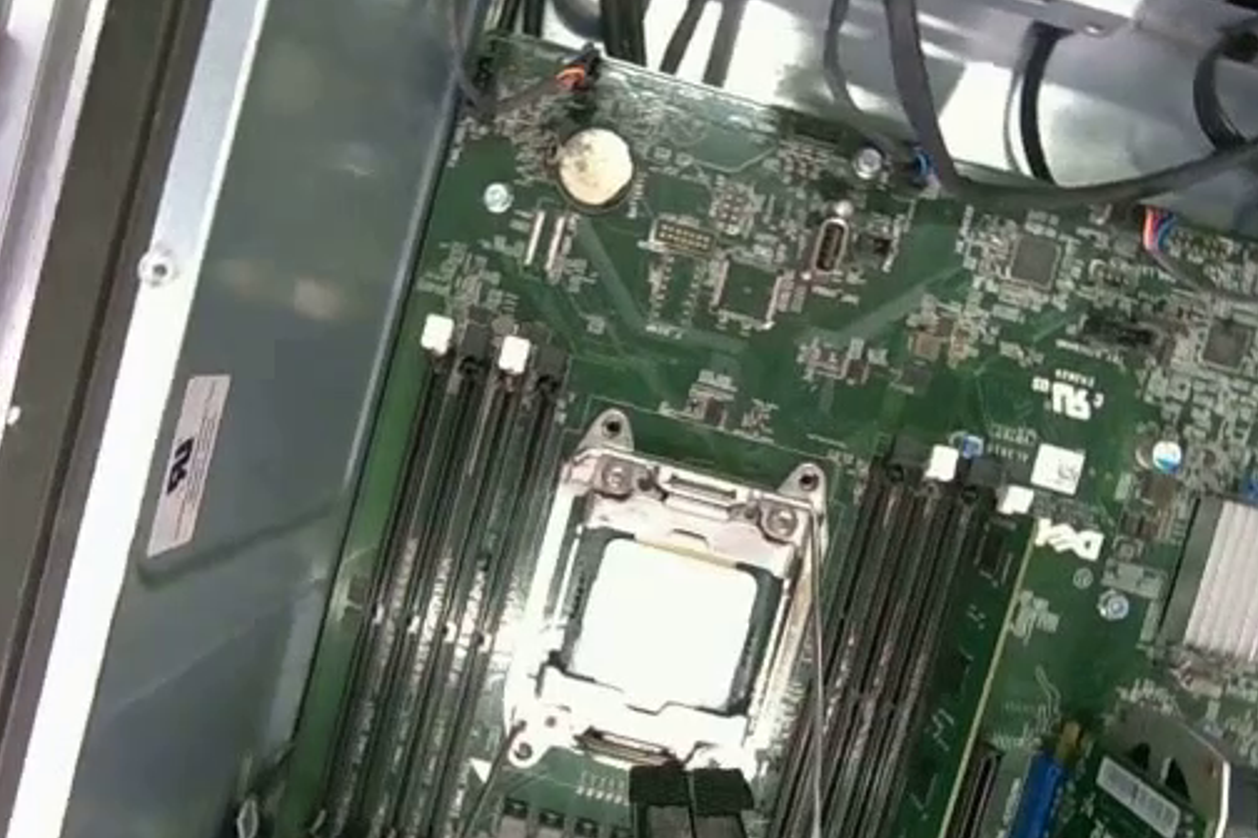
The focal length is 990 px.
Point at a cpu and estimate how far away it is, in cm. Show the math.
Location: (660, 627)
Opposite edges: (583, 608), (742, 650)
Size in the image = √((742 - 583)² + (650 - 608)²) = 164 px
Actual size ≈ 4.5 cm
Distance from the camera = focal length · actual size / size in the image = 990 · 4.5 / 164 = 27.2 cm
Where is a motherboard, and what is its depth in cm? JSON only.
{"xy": [1034, 317], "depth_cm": 27.4}
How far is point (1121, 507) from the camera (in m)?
0.28
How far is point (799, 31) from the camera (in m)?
0.28
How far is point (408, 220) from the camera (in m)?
0.26
